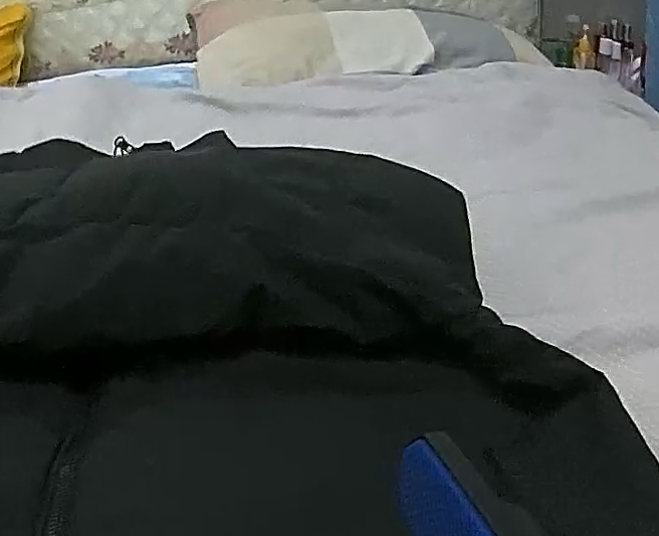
closest to cam between the pale pillow at (316, 44) and the black puffer jacket at (196, 401)? -> The black puffer jacket
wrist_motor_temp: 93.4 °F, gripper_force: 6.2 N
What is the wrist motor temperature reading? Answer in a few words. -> 93.4 °F
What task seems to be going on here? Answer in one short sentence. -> The gripper seems to be handling or folding a black jacket laid on a bed.
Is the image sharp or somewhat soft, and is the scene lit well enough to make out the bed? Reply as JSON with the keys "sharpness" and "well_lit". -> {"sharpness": "somewhat soft", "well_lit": true}
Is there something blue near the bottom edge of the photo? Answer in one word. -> Yes
